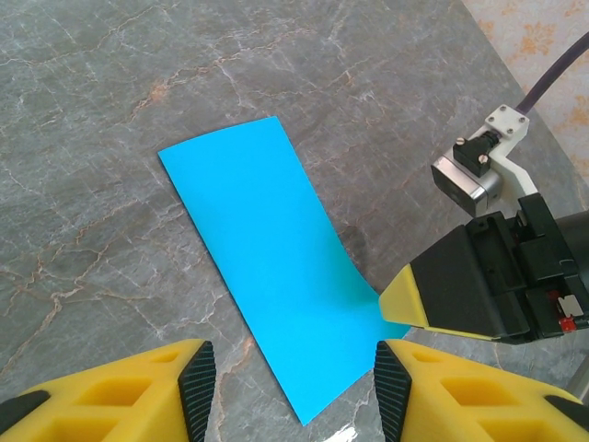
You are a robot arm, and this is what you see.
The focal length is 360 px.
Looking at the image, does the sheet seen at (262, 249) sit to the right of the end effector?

no

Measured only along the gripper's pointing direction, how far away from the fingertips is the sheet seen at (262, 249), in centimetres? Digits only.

14.2

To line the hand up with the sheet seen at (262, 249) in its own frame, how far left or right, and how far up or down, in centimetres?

left 2.2 and down 5.0

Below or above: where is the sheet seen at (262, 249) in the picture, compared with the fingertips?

above

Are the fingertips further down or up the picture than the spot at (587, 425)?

up

